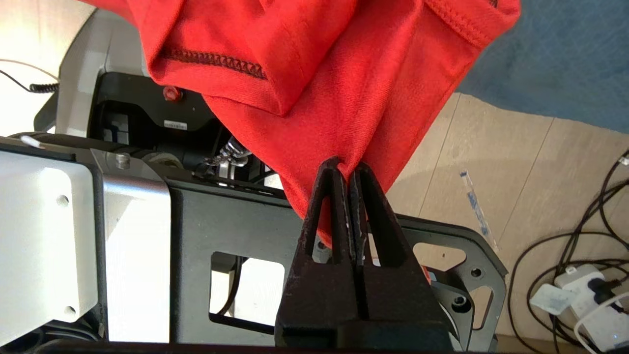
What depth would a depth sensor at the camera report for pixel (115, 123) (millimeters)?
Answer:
574 millimetres
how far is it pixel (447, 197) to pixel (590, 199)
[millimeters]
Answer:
321 millimetres
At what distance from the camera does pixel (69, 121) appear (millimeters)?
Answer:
542 millimetres
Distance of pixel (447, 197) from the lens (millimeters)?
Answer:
768 millimetres
